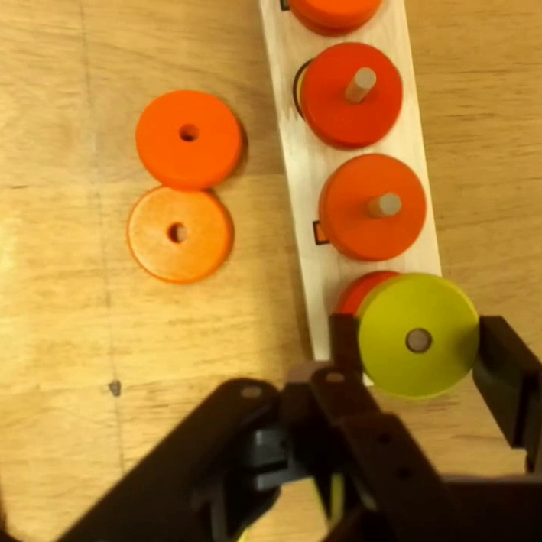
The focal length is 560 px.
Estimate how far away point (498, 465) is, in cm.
23.9
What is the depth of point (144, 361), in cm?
21.7
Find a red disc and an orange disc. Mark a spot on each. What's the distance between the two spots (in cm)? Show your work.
Red disc: at (350, 124), depth ≈ 19.6 cm
Orange disc: at (187, 132), depth ≈ 20.4 cm
Gap in the image plane ≈ 5.9 cm
Depth gap = 20.4 - 19.6 = 0.8 cm
Total distance = sqrt(gap in the image plane^2 + depth gap^2) = sqrt(5.9^2 + 0.8^2) = 6.0 cm
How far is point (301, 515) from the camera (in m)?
0.229
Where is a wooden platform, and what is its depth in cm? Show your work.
Position in the image: (313, 159)
Opposite edges: (287, 181), (425, 159)
Size in pixels = sqrt((425 - 287)^2 + (181 - 159)^2) = 140 px
Real size ≈ 5.2 cm
Distance from the camera = focal length * real size / size in pixels = 560 * 5.2 / 140 = 20.8 cm
